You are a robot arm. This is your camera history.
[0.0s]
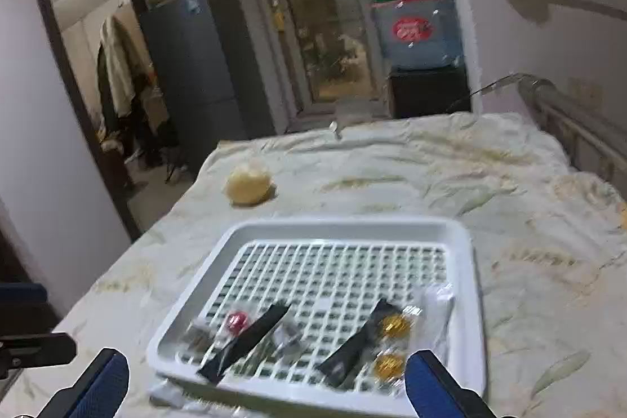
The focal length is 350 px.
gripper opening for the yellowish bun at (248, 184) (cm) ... 8.4
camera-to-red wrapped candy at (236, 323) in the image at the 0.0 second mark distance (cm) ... 34.6
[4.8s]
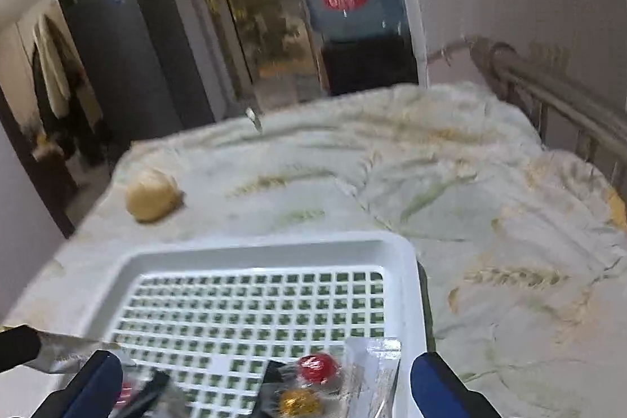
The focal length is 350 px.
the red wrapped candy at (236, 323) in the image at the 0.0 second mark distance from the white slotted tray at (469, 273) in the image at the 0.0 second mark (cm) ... 24.5
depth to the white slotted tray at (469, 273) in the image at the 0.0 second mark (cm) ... 30.7
